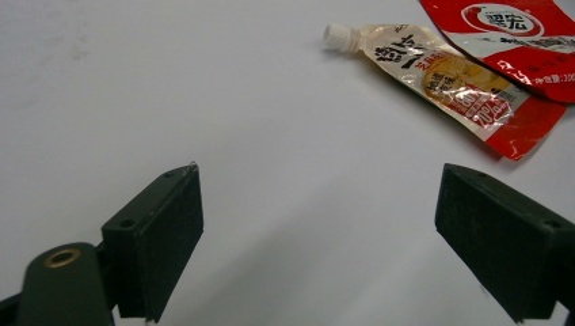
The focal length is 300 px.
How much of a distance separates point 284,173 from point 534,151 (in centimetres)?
17.0

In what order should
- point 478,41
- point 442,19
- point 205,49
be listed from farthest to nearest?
point 442,19, point 478,41, point 205,49

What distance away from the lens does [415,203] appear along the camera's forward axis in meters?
0.165

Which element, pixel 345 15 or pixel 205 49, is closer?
pixel 205 49

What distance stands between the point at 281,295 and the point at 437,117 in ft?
0.533

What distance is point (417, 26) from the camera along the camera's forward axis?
10.44 inches

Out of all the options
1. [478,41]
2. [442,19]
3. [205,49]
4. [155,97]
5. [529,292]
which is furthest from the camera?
[442,19]

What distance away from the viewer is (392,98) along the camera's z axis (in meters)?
0.218

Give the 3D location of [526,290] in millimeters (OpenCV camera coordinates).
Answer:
(54, 28, 65)

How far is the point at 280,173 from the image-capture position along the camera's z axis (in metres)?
0.171

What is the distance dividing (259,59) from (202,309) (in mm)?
183

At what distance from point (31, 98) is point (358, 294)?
0.233 m

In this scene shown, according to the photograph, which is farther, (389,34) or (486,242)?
(389,34)

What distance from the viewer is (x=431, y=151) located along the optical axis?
0.620 feet

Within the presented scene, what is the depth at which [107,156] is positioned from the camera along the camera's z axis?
0.554 ft

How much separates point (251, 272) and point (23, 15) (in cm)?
29.3

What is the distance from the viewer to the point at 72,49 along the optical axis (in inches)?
8.88

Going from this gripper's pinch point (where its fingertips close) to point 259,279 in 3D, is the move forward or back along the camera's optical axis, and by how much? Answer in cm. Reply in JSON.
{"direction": "forward", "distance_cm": 2.1}

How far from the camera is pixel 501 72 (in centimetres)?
21.5

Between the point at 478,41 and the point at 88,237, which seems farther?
the point at 478,41

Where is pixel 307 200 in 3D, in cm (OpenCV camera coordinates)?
(1.0, 2.0, 16.1)

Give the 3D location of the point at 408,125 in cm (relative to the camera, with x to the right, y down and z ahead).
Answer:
(8.3, -2.6, 20.2)

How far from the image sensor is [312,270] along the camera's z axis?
5.44 inches

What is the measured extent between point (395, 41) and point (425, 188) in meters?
0.146

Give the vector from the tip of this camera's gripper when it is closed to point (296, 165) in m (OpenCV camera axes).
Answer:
(-0.005, -0.006, 0.061)

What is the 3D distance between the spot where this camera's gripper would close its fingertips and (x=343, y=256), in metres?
0.051

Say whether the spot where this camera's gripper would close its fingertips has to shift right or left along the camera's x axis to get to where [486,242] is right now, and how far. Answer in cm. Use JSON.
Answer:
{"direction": "right", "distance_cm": 4.3}
